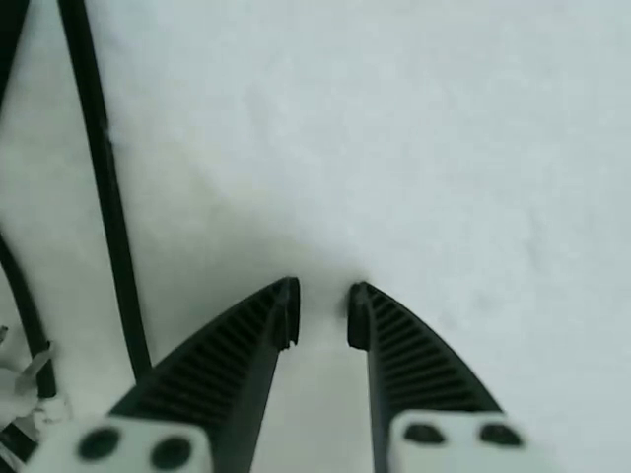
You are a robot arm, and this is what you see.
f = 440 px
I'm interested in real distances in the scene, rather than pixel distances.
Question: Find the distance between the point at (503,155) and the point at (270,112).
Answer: 6.6 cm

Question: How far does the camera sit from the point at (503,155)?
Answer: 12.6 cm

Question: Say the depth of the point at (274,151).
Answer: 12.7 cm

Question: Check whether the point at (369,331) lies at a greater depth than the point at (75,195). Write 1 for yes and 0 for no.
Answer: 0

